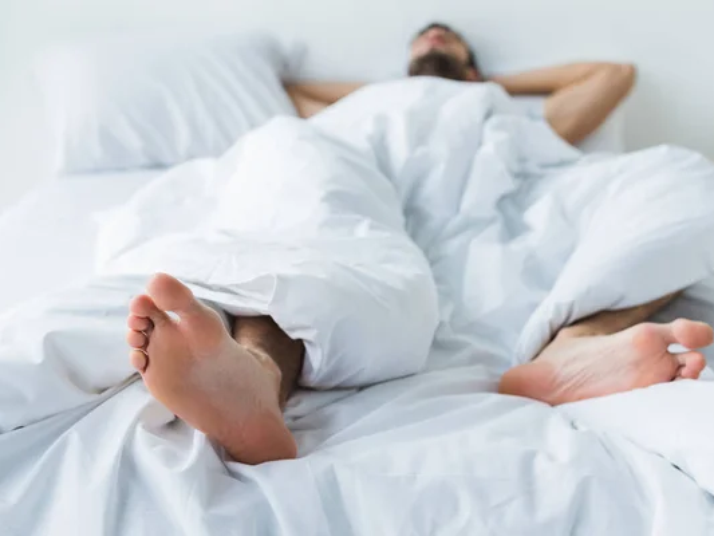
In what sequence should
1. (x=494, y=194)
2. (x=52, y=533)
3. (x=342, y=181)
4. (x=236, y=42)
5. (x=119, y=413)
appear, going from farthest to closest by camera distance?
1. (x=236, y=42)
2. (x=494, y=194)
3. (x=342, y=181)
4. (x=119, y=413)
5. (x=52, y=533)

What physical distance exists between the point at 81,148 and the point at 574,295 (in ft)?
3.89

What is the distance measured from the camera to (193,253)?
2.96 feet

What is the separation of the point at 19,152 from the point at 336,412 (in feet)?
4.88

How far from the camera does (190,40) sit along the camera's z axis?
1.87 m

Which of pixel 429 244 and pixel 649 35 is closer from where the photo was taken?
pixel 429 244

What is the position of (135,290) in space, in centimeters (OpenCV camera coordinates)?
(-23, 2, 85)

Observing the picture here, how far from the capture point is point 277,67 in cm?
196

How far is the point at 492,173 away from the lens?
1299 millimetres

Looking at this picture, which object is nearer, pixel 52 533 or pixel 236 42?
pixel 52 533

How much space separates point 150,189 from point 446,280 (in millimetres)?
526

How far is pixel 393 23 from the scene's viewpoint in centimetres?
196

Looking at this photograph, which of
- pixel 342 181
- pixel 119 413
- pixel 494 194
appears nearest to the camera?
pixel 119 413

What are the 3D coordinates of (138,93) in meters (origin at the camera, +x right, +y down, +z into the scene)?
(-0.48, -0.39, 1.77)

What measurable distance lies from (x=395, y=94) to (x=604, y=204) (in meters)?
0.51

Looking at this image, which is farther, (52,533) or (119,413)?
(119,413)

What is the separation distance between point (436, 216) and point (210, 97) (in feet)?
2.49

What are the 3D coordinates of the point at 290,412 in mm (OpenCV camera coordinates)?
(-70, 151, 841)

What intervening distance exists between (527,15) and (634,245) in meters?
1.06

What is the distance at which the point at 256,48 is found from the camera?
1.89m

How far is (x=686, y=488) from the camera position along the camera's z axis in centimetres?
66

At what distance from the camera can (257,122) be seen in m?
1.79

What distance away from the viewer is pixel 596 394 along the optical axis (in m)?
0.87
